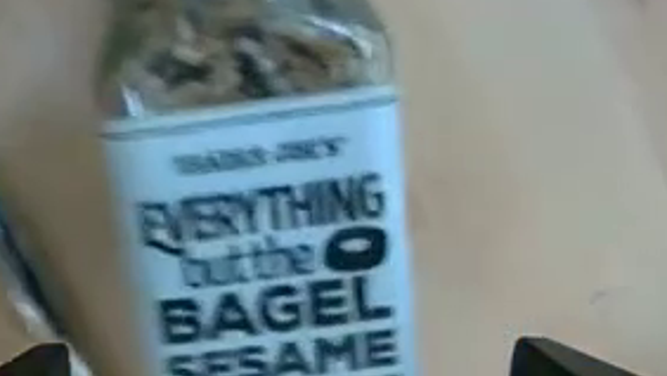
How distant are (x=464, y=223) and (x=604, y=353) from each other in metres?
0.042

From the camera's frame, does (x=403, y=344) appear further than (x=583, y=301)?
No

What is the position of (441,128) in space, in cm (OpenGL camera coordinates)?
(2.0, 1.1, -15.4)

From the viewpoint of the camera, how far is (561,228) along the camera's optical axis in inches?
6.30

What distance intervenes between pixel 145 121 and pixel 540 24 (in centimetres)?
8.3

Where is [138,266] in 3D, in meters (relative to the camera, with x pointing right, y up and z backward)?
(-0.028, -0.011, -0.107)

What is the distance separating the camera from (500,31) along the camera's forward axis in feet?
0.498

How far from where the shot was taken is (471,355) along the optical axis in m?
0.163

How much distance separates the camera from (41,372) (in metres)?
0.089

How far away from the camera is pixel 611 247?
16.2cm

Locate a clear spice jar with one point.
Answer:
(251,235)

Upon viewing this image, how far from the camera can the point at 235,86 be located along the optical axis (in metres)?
0.106

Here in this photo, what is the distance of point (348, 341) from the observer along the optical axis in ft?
0.373

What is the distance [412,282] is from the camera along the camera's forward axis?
6.24 inches

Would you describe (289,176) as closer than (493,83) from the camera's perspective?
Yes

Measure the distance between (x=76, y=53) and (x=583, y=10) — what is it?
0.095 m

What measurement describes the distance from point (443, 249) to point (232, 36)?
2.78 inches
